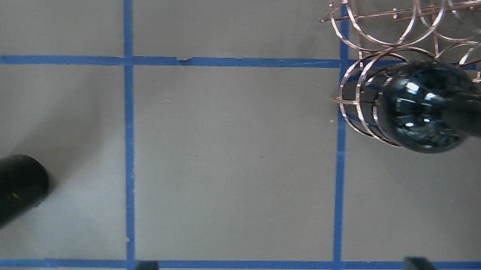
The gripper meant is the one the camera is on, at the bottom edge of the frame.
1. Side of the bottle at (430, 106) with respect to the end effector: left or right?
right
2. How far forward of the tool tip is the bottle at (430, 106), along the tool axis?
127 mm
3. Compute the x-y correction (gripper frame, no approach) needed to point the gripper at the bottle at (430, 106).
116 mm right, 57 mm up
